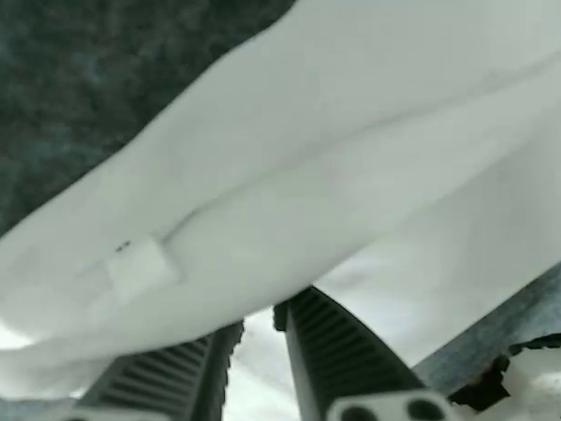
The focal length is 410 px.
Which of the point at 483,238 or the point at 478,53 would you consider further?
the point at 483,238

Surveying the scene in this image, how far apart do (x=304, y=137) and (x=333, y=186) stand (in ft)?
0.067

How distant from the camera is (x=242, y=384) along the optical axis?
15.0 centimetres

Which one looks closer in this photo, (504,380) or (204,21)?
(204,21)

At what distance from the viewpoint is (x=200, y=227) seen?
126 mm

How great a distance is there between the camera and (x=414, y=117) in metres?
0.127

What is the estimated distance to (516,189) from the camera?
13.3 cm

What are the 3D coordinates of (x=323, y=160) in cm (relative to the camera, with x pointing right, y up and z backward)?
(1.3, 1.5, -12.8)

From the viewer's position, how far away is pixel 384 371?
100 mm

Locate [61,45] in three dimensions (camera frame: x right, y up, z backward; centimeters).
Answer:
(-4.1, 3.1, -7.8)

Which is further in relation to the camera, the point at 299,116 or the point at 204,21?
the point at 299,116

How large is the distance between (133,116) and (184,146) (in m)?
0.024

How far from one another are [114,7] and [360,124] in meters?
0.074

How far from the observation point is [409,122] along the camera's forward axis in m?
0.128

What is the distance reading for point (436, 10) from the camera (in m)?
0.093

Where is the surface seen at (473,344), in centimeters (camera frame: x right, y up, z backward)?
(8.6, -6.0, -18.7)

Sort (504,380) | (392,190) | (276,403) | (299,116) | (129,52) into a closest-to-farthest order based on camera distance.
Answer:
(129,52), (299,116), (392,190), (276,403), (504,380)

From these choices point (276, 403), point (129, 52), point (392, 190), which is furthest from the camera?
point (276, 403)

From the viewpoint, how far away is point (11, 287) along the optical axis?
116 mm

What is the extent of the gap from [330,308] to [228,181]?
4.9 cm

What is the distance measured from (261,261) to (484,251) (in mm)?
79

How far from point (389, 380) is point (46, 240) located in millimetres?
97

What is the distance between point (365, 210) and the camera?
0.139m
